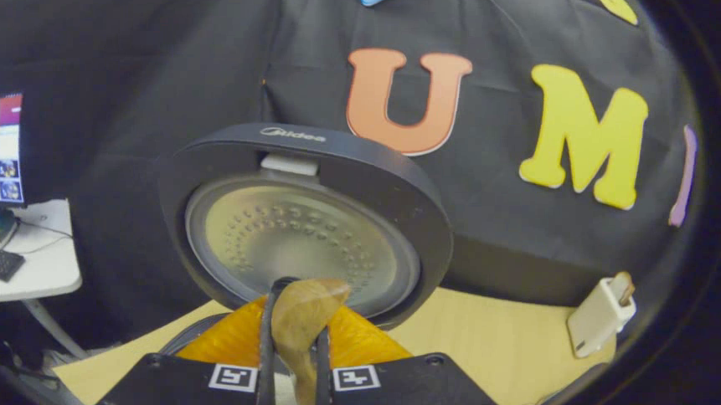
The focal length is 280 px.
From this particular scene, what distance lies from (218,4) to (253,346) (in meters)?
1.038

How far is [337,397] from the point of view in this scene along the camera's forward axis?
2.26 inches

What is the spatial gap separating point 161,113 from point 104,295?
2.679ft

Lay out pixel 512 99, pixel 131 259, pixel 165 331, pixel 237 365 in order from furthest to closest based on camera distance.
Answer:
pixel 131 259 > pixel 512 99 > pixel 165 331 > pixel 237 365

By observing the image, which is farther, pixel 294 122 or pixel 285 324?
pixel 294 122

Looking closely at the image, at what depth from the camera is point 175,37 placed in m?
0.563

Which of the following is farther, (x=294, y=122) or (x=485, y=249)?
(x=294, y=122)

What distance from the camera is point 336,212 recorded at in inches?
5.47

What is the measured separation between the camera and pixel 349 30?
28.01 inches

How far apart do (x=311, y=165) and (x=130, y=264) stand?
105.0 centimetres

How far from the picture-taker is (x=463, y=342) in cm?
48.2

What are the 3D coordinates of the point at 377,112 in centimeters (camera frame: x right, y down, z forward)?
(5.6, -27.7, 72.1)

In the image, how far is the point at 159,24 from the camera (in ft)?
1.631

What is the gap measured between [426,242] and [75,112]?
3.330 feet

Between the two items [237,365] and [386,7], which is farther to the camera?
[386,7]

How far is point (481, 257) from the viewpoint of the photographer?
65.1cm

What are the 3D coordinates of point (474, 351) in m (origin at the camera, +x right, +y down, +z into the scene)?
(0.261, 0.338, 0.455)

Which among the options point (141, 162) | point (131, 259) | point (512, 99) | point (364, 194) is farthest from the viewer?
point (131, 259)

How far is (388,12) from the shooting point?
0.647 m

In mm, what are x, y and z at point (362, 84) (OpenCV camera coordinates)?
(22, -380, 724)

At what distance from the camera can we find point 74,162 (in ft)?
1.660

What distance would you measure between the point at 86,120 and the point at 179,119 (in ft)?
1.127

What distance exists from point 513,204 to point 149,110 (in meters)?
1.041
